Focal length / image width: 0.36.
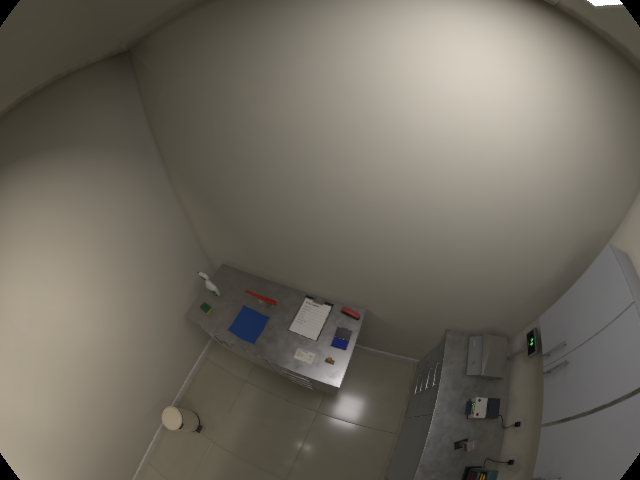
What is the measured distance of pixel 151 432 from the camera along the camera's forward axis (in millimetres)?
1327

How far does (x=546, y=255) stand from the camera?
2.454 ft

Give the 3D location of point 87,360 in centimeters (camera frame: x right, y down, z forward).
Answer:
(-160.4, 83.2, 85.1)

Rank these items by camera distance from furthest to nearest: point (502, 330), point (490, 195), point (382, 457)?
point (382, 457)
point (502, 330)
point (490, 195)

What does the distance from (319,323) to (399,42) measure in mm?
1628

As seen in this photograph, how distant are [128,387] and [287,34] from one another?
253.2cm

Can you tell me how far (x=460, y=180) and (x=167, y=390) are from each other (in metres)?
2.839

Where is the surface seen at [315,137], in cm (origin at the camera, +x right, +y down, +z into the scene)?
(-1.8, -41.1, 86.7)

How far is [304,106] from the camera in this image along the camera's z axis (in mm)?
785

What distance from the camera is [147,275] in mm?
1398

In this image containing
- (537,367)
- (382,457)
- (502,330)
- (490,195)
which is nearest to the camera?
(490,195)

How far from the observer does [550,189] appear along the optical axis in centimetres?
57.3

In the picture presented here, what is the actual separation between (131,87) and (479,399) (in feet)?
9.573

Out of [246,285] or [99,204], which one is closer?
[99,204]

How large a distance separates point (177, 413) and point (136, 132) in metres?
2.314

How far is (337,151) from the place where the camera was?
878 millimetres

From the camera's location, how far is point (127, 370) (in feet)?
3.918

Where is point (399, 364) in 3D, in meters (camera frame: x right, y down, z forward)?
(0.831, 1.302, 2.084)

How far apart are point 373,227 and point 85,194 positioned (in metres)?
1.639

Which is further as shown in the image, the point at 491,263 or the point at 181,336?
the point at 181,336

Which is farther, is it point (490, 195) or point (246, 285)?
point (246, 285)

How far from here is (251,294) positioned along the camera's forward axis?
1.686 metres

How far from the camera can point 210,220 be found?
1587mm
